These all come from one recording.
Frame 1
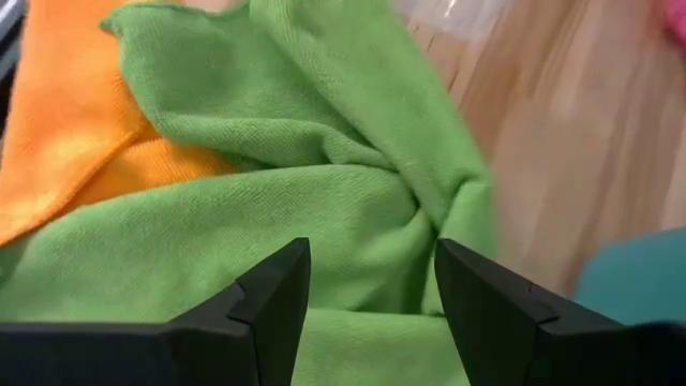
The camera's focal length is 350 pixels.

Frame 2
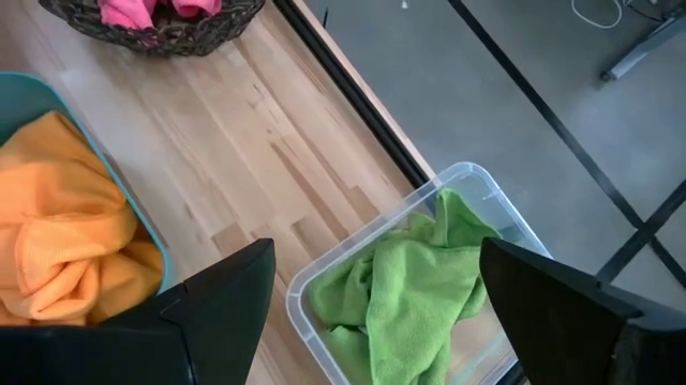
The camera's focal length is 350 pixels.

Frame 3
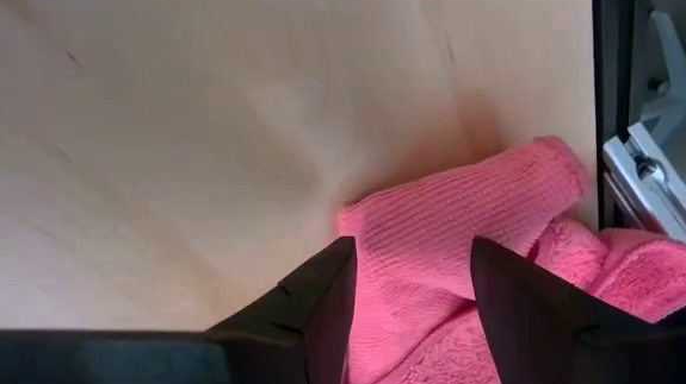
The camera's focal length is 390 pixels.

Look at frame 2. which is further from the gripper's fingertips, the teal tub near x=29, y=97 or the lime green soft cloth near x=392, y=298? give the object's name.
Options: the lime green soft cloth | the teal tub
the teal tub
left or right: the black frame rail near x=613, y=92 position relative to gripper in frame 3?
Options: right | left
right
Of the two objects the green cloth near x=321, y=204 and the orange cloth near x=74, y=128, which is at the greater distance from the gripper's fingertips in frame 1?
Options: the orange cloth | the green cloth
the orange cloth
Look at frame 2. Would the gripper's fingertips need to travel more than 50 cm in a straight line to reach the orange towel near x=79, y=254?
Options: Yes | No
No
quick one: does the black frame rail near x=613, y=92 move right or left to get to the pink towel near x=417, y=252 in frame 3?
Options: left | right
left
